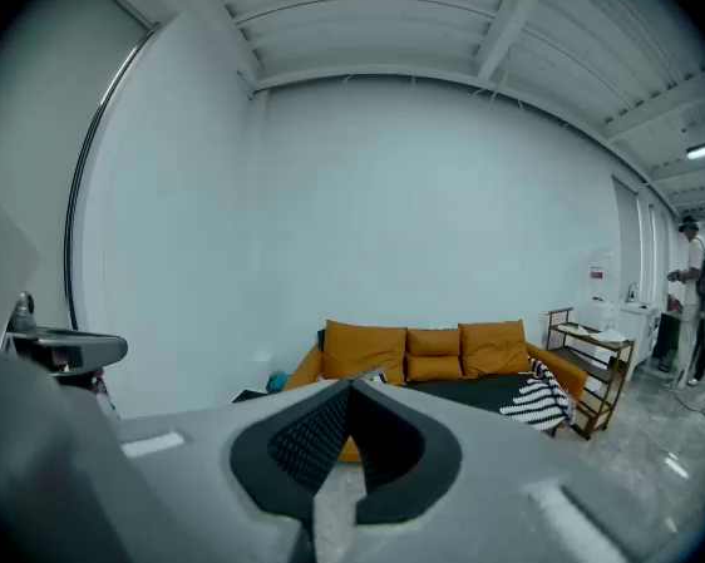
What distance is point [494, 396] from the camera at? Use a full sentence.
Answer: Point [494, 396] is at a depth of 2.7 ft.
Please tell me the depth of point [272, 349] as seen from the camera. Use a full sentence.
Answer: Seen from the camera, point [272, 349] lies at a depth of 4.5 ft.
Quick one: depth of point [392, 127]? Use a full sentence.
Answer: Relative to the camera, point [392, 127] sits at a depth of 4.0 ft.
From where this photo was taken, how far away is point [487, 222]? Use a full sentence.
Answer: Point [487, 222] is at a depth of 4.0 ft.
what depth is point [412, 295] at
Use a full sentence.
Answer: Point [412, 295] has a depth from the camera of 4.2 ft.
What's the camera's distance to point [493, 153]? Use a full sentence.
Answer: Looking through the camera, point [493, 153] is about 3.8 ft away.
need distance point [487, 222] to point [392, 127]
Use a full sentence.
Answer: As the crow flies, point [487, 222] to point [392, 127] is 3.4 ft.
